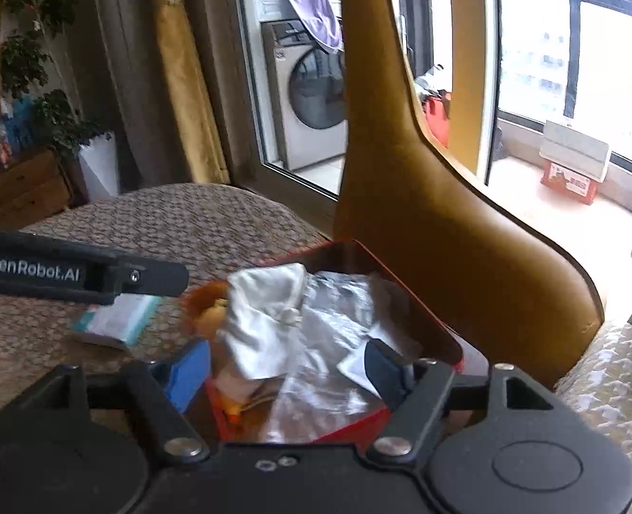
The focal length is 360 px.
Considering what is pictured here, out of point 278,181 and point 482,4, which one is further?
point 278,181

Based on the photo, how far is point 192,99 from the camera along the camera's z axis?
145.1cm

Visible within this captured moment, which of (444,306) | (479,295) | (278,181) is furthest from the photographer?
(278,181)

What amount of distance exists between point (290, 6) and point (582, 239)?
179.2 centimetres

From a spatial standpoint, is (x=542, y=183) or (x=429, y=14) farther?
(x=429, y=14)

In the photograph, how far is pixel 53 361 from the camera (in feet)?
1.05

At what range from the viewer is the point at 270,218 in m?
0.53

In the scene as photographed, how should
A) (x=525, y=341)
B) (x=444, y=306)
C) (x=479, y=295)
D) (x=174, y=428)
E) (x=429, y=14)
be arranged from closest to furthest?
(x=174, y=428)
(x=525, y=341)
(x=479, y=295)
(x=444, y=306)
(x=429, y=14)

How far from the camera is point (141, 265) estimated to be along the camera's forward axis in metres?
0.14

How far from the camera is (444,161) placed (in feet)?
2.08

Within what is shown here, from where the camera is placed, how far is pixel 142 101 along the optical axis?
1.47 metres

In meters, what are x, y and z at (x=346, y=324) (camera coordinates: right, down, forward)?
(0.025, 0.054, 0.284)

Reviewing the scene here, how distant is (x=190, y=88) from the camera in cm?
141.9

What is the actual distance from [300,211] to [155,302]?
3.677ft

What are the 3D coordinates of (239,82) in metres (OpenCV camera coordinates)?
(-0.335, -0.795, 1.454)

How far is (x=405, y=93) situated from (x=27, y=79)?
180.1cm

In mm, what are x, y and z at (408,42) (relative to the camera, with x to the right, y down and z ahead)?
(679, -1512, 2126)

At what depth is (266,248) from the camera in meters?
0.47

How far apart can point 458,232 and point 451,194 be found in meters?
0.08

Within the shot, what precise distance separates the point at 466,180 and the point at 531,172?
166.1 cm

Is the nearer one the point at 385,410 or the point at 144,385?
the point at 144,385

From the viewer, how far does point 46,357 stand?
1.068ft

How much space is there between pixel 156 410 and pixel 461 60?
0.85 metres
